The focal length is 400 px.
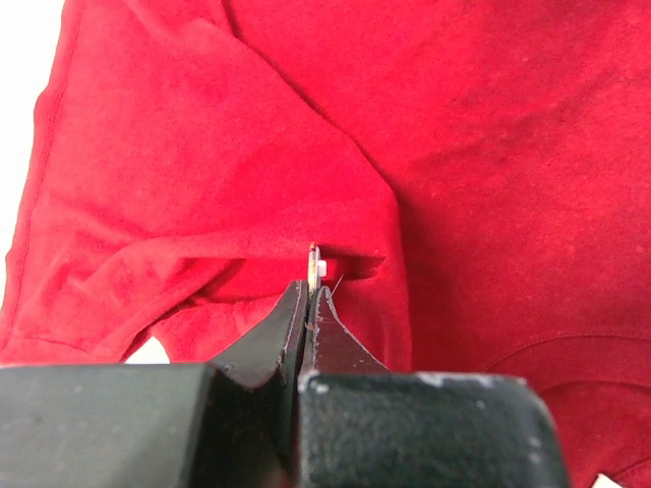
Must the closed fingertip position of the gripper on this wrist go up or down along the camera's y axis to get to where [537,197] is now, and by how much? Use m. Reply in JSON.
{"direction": "up", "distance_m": 0.041}

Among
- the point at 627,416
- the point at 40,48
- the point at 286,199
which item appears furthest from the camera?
the point at 40,48

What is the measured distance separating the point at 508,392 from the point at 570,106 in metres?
0.199

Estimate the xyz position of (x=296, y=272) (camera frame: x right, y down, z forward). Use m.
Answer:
(-0.016, 0.015, 0.242)

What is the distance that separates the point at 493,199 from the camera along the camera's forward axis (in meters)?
0.197

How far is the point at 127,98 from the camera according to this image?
1.097 ft

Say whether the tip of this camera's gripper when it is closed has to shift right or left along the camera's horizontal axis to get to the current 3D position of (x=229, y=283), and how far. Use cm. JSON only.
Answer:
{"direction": "left", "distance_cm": 5.7}

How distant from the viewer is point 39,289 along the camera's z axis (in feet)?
1.180

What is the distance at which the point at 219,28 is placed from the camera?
275 millimetres

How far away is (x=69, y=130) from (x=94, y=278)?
0.501ft

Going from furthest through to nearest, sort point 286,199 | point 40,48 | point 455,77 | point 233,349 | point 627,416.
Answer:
point 40,48 → point 286,199 → point 455,77 → point 627,416 → point 233,349

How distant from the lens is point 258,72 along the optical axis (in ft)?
0.858

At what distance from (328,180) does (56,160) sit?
11.45 inches

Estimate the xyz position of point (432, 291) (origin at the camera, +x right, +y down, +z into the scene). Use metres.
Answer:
(0.056, 0.022, 0.205)

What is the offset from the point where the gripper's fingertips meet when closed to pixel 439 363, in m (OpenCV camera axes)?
(0.063, 0.040, 0.050)

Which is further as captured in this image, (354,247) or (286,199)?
(286,199)

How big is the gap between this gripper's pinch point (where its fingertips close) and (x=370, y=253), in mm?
33

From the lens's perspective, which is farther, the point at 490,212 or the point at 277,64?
the point at 277,64

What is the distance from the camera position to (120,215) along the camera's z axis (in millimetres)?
322

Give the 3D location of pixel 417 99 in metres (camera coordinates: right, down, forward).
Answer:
(0.052, -0.082, 0.220)

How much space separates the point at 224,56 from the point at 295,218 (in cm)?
15.0

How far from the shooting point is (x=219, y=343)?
25.2 centimetres

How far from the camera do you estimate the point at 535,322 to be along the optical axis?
18.2cm

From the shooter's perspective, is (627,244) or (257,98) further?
(257,98)

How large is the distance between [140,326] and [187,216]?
0.083 meters

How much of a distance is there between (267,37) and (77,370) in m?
0.286

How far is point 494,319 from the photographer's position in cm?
19.0
